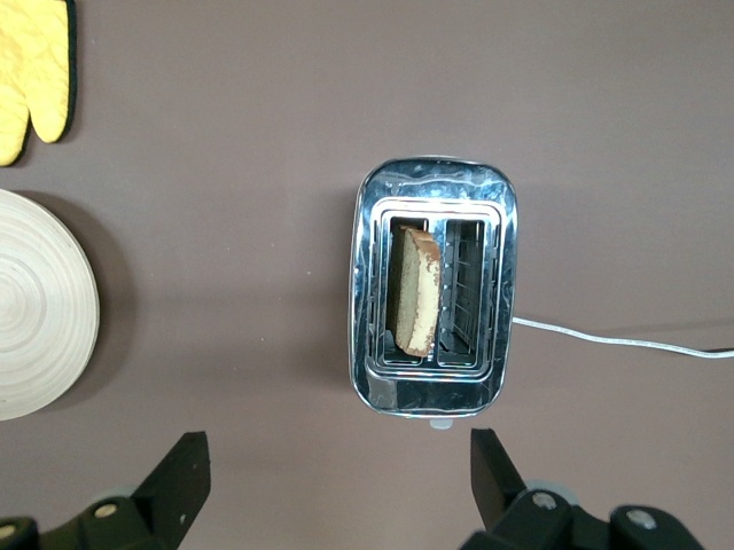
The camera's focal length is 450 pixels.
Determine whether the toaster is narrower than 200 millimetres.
yes
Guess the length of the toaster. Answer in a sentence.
End to end, the toaster spans about 245 millimetres.
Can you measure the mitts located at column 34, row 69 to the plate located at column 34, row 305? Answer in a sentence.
distance from the mitts to the plate is roughly 296 millimetres
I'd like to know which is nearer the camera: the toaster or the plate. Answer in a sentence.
Between the toaster and the plate, the one closer to the camera is the toaster.
